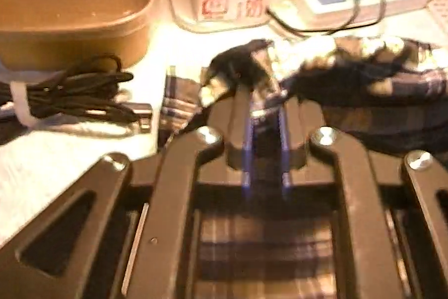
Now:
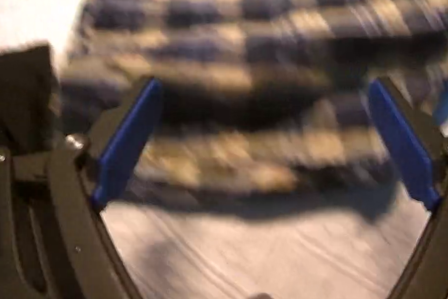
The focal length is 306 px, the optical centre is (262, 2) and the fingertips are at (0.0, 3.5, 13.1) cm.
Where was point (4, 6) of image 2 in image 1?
[31, 206]
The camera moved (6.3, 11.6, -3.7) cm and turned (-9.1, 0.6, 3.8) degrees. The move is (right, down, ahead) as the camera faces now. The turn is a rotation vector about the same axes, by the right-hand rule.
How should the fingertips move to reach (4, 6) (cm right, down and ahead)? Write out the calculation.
Match in image 1: (31, 206)
Lens distortion: too large to triangulate
Depth by eye ≈ 17.1 cm
Right of the camera ≈ -19.7 cm
Down from the camera ≈ 0.3 cm
Offset = (right, down, depth) - fingertips = (-19.7, 0.3, 17.1) - (0.0, 3.5, 13.1) = (-19.7, -3.2, 4.0) cm
Would closing now pinch that exact spot? no
